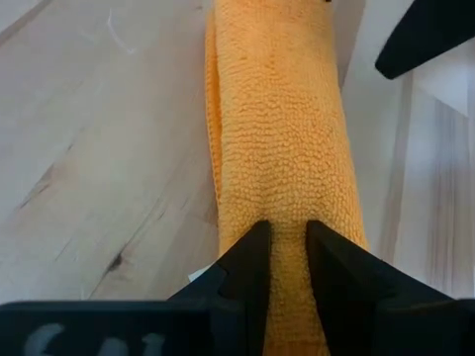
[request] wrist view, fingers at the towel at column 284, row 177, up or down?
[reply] Up.
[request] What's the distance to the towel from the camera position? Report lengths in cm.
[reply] 10.9 cm.
